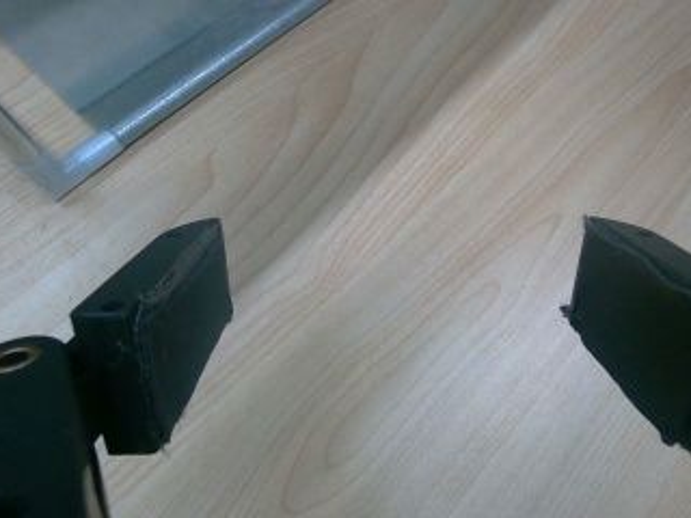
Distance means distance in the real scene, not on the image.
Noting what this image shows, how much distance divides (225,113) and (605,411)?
0.700 feet

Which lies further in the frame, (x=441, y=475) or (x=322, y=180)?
(x=322, y=180)

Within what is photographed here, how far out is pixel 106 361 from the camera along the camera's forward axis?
0.071m

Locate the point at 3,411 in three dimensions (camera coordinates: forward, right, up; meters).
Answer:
(0.062, -0.043, -0.019)

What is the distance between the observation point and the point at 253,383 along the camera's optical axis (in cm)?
18.3

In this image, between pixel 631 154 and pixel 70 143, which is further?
pixel 631 154

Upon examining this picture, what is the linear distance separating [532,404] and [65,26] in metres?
0.272

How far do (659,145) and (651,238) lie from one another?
192mm

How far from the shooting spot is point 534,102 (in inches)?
9.39

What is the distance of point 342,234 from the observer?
0.206 meters

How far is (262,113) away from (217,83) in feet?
0.088

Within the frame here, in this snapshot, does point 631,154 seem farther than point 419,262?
Yes

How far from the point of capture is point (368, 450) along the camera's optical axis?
0.178 metres

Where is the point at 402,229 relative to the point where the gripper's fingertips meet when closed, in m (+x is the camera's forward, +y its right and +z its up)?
(0.102, 0.015, 0.009)

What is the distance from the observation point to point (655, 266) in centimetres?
7.8

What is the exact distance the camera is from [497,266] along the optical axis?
20.7 cm

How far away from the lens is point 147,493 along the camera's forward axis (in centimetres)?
16.8

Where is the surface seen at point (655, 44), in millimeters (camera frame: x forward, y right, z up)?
(261, 180, 125)

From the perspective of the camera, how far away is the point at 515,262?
0.209 metres

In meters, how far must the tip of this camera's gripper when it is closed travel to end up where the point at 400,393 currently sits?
0.099

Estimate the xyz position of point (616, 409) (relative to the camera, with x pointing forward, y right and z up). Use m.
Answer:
(0.191, 0.115, -0.064)

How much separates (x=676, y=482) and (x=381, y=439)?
0.124 meters

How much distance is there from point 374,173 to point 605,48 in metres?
0.160

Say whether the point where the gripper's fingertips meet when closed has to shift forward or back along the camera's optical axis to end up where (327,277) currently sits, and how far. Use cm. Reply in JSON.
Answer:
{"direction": "forward", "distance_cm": 9.2}

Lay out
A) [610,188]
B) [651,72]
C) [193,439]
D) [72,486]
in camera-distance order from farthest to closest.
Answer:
[651,72] > [610,188] > [193,439] > [72,486]

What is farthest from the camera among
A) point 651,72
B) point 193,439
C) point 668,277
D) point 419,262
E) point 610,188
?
point 651,72

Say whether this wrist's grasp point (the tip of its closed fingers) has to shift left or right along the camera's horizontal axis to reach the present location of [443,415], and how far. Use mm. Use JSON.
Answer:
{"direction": "right", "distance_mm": 28}
